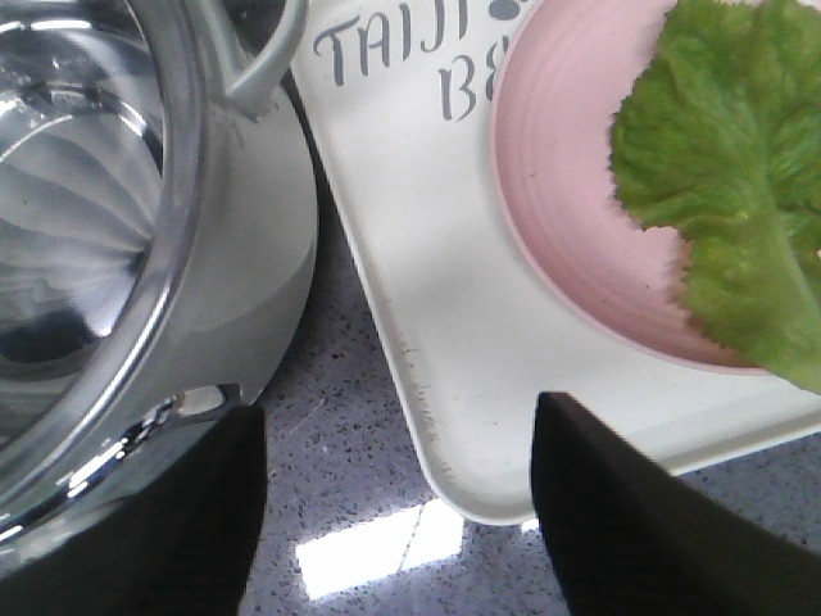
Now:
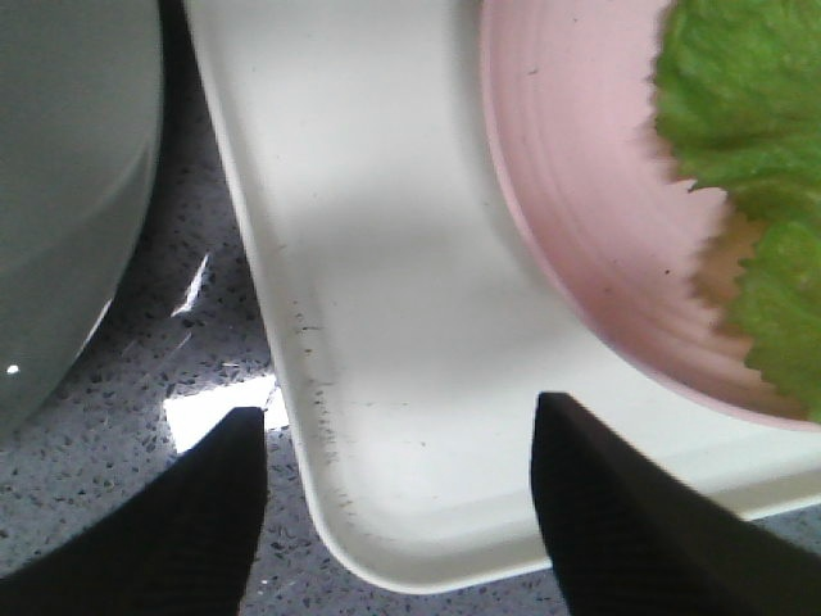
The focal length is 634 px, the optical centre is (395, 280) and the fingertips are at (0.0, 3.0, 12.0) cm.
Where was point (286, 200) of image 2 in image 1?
[389, 270]
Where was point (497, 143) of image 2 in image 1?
[511, 217]
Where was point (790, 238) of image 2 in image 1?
[712, 247]
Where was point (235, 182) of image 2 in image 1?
[358, 262]
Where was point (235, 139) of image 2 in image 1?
[357, 237]
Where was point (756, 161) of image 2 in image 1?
[677, 203]
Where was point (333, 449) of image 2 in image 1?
[434, 430]
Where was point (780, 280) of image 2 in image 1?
[712, 276]
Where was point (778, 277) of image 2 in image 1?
[710, 274]
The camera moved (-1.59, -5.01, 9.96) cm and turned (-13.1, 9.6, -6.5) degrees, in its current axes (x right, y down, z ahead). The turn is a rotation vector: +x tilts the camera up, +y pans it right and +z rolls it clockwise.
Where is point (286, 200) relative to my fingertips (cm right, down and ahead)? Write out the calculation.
Match in image 1: (389, 270)
Lens distortion: small
Corrected for the turn = (389, 270) rotated by (13.1, -9.6, 6.5) degrees = (289, 114)
Parallax in y = 114 − 200 = -86 px
Pixels from centre = 114 − 280 = -166 px
Depth = (focal length × move down − pixels from centre × move ahead) ÷ parallax = (634 × (-5.01) − (-166) × 9.96) ÷ (-86) = (-3176.34 − (-1653.36)) ÷ (-86) = -1522.98 ÷ (-86) = 17.7 cm
Right of the camera = (x − centre x) × depth ÷ focal length = (286 − 395) × 17.7 ÷ 634 = -3.0 cm
Down from the camera = (y − centre y) × depth ÷ focal length = (200 − 280) × 17.7 ÷ 634 = -2.2 cm
From the fingertips = (right, down, depth) − fingertips = (-3.0, -2.2, 17.7) − (0.0, 3.0, 12.0) = (-3.0, -5.2, 5.7) cm
Is that point where the fingertips would close? no
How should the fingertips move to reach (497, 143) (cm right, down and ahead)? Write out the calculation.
Match in image 1: (511, 217)
Lens distortion: small
Corrected for the turn = (511, 217) rotated by (13.1, -9.6, 6.5) degrees = (421, 75)
Parallax in x = 421 − 497 = -76 px
Pixels from centre = 421 − 395 = 26 px
Depth = (focal length × move right − pixels from centre × move ahead) ÷ parallax = (634 × (-1.59) − 26 × 9.96) ÷ (-76) = (-1008.06 − 258.96) ÷ (-76) = -1267.02 ÷ (-76) = 16.7 cm
Right of the camera = (x − centre x) × depth ÷ focal length = (497 − 395) × 16.7 ÷ 634 = 2.7 cm
Down from the camera = (y − centre y) × depth ÷ focal length = (143 − 280) × 16.7 ÷ 634 = -3.6 cm
From the fingertips = (right, down, depth) − fingertips = (2.7, -3.6, 16.7) − (0.0, 3.0, 12.0) = (2.7, -6.6, 4.7) cm
Is that point where the fingertips would close? no
